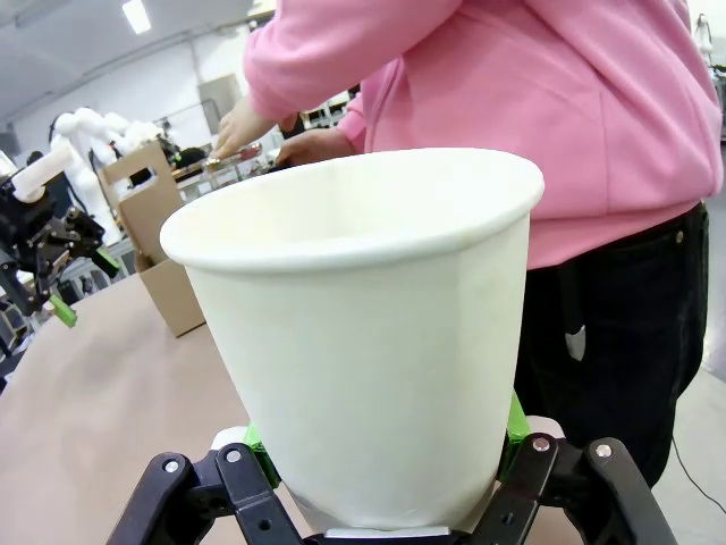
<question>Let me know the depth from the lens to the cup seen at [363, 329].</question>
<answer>Its depth is about 64 mm.</answer>
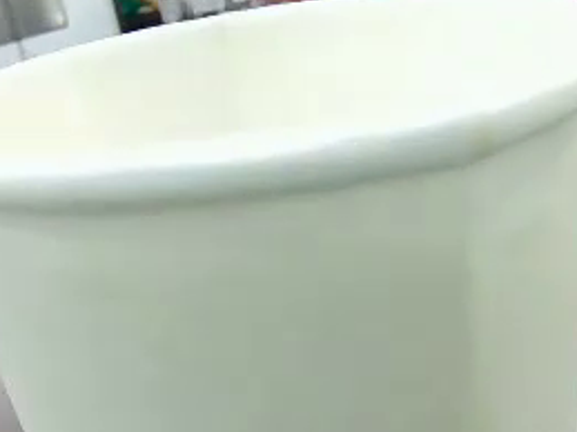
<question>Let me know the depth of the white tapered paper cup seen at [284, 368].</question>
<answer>Its depth is about 63 mm.</answer>
